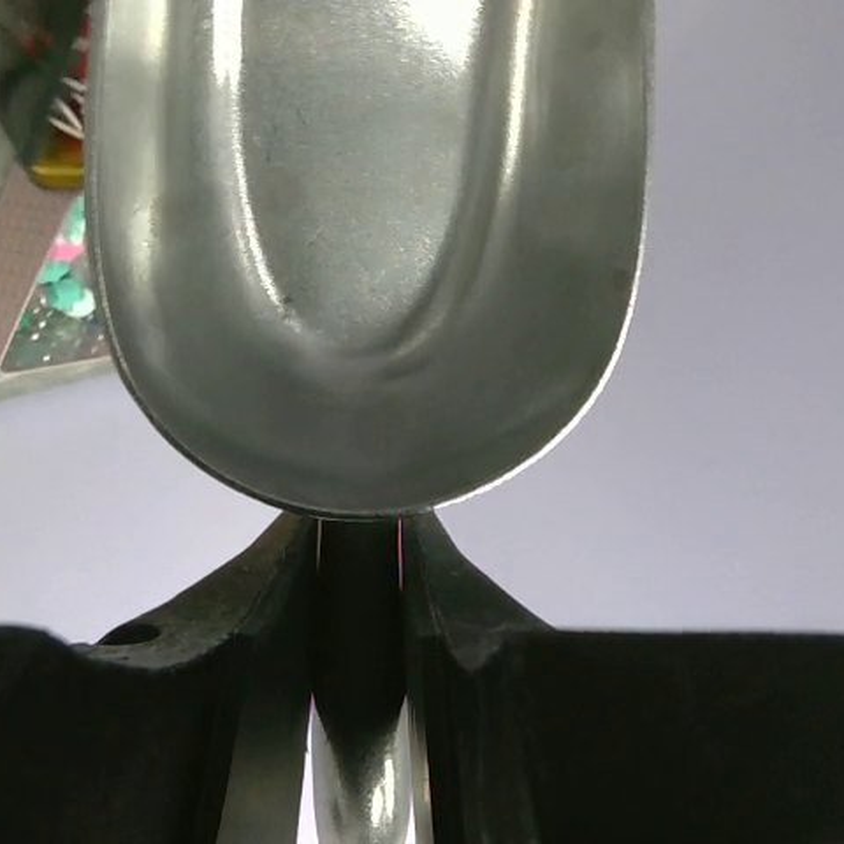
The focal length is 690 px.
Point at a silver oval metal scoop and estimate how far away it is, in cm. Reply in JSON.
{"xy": [366, 210], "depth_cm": 11.8}
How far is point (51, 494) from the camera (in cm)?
59.8
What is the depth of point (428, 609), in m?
0.083
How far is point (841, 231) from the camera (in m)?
0.503
